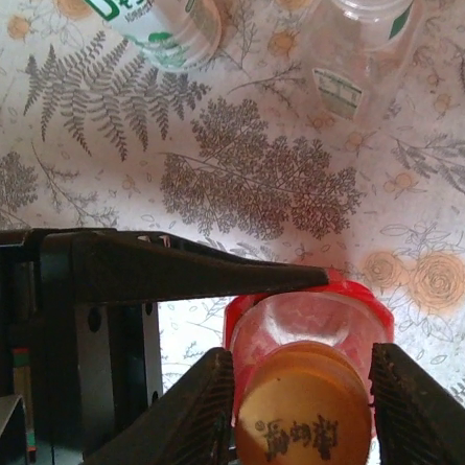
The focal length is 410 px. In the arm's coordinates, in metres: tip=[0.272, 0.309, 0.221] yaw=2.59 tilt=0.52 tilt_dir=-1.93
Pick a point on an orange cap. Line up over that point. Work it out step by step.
Orange cap: at (301, 419)
Spot straight below the gripper: (302, 365)
Offset right in the picture ≈ 0.001 m
Offset up in the picture ≈ -0.007 m
Picture right, in the arm's axes = (cos(yaw), sin(yaw)) = (cos(2.59), sin(2.59)) = (-0.852, 0.524)
Picture up, in the arm's axes = (-sin(yaw), cos(yaw)) = (-0.524, -0.852)
Move = offset right * picture right + offset up * picture up = 0.001 * (-0.852, 0.524) + (-0.007) * (-0.524, -0.852) = (0.003, 0.006) m
Goal = tip + move = (0.272, 0.309) + (0.003, 0.006) = (0.275, 0.315) m
Length of the move = sqrt(0.003^2 + 0.006^2) = 0.007 m
Lined up before moving (within 0.02 m)? 0.007 < 0.02, so yes
